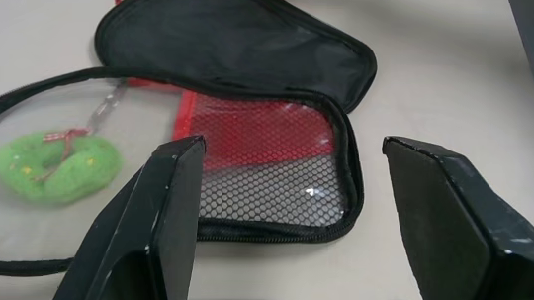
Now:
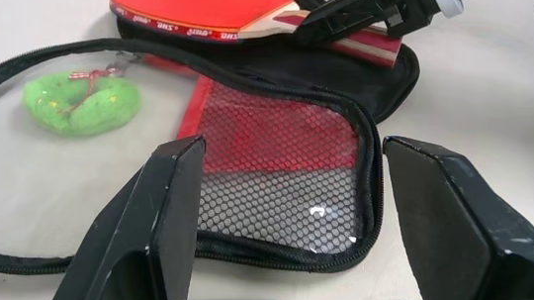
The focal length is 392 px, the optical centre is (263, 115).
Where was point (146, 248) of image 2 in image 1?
on the gripper
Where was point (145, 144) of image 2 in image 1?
hidden
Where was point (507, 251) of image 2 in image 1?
on the gripper
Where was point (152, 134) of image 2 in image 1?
hidden
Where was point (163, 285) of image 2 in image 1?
on the gripper
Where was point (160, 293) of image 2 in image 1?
on the gripper
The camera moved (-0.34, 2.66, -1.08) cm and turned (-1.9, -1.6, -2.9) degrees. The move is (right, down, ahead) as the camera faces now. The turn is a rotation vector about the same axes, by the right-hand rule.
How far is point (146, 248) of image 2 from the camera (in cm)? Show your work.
Same point in image 1: it moves with the camera, so can't triangulate
Depth ≈ 6.1 cm
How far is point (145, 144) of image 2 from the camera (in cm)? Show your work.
Same point in image 1: hidden, so can't triangulate
Depth ≈ 24.1 cm
